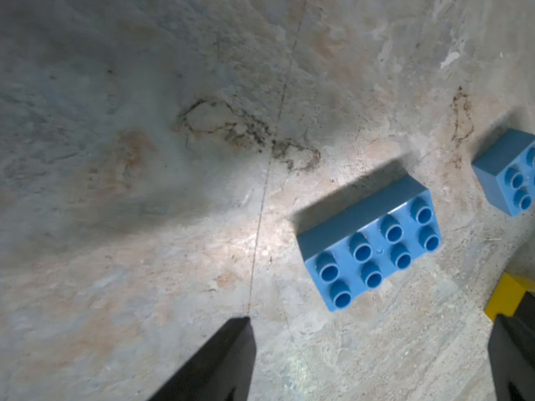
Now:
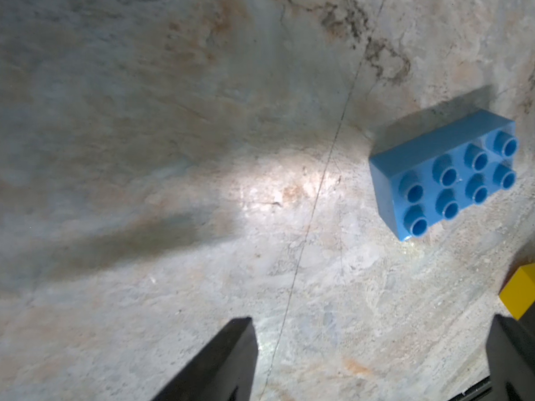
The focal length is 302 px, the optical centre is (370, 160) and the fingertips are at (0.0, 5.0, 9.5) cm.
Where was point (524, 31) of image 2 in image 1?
[435, 100]
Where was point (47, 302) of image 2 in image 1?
[18, 400]
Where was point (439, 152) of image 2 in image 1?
[354, 230]
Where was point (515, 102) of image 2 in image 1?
[442, 161]
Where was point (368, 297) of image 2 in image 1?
[325, 357]
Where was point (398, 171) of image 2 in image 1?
[314, 253]
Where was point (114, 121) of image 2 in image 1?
[55, 250]
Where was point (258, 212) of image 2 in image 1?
[197, 299]
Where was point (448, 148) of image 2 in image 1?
[363, 224]
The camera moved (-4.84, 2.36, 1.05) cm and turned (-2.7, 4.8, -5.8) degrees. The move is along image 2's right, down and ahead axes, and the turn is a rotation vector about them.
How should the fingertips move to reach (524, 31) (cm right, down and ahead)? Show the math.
Match in image 1: (435, 100)
Lens distortion: small
Without the rotation = (435, 100) rotated by (2.7, -4.8, 5.8) degrees = (416, 92)
Parallax in x = 416 - 524 = -108 px
Pixels from centre = 416 - 370 = 46 px
Depth = (focal length * move right - pixels from centre * move ahead) / parallax = (302 * (-4.84) - 46 * 1.05) / (-108) = (-1461.68 - 48.3) / (-108) = -1509.98 / (-108) = 14.0 cm
Right of the camera ≈ 7.2 cm
Down from the camera ≈ -5.6 cm
Offset = (right, down, depth) - fingertips = (7.2, -5.6, 14.0) - (0.0, 5.0, 9.5) = (7.2, -10.6, 4.5) cm
Between the fingers? no
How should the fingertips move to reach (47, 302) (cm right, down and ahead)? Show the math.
Match in image 1: (18, 400)
Lens distortion: small
Without the rotation = (18, 400) rotated by (2.7, -4.8, 5.8) degrees = (-58, 363)
Parallax in x = -58 - 47 = -105 px
Pixels from centre = -58 - 370 = -428 px
Depth = (focal length * move right - pixels from centre * move ahead) / parallax = (302 * (-4.84) - (-428) * 1.05) / (-105) = (-1461.68 - (-449.4)) / (-105) = -1012.28 / (-105) = 9.6 cm
Right of the camera ≈ -10.4 cm
Down from the camera ≈ 4.3 cm
Offset = (right, down, depth) - fingertips = (-10.4, 4.3, 9.6) - (0.0, 5.0, 9.5) = (-10.4, -0.7, 0.1) cm
Between the fingers? no
